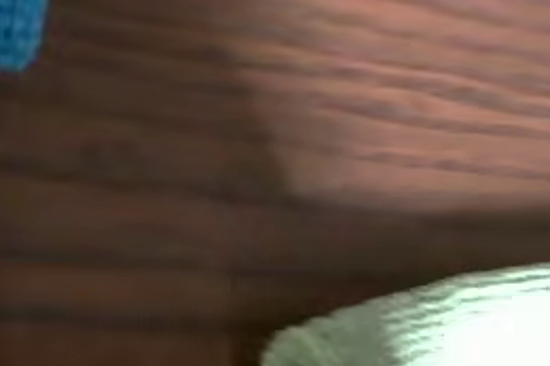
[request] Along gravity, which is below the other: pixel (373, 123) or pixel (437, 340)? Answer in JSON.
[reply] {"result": "pixel (373, 123)"}
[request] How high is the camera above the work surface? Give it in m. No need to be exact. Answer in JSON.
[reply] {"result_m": 0.11}
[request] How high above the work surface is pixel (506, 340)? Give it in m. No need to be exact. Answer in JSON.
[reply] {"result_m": 0.02}
